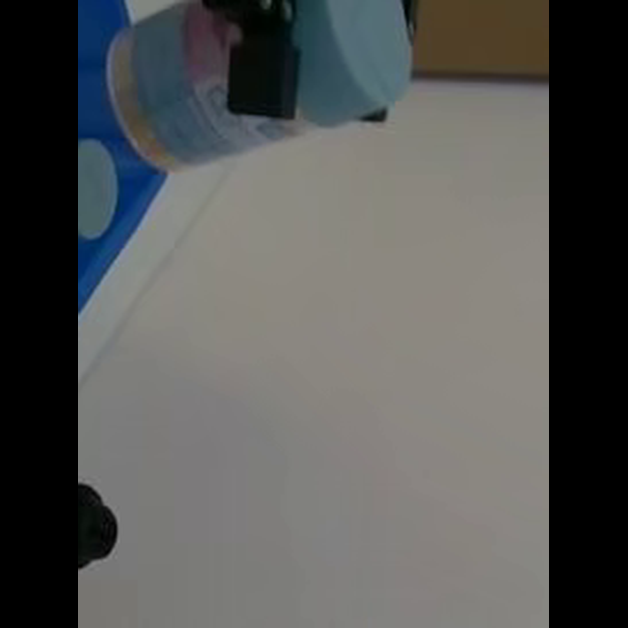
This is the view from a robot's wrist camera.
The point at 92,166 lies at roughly 18.8 inches from the camera.
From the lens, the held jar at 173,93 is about 10.9 inches away.
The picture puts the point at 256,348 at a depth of 25.2 inches.
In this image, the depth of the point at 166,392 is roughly 24.2 inches.
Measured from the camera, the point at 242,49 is 10.0 inches away.
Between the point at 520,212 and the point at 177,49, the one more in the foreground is the point at 177,49.
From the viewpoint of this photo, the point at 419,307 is 25.6 inches away.
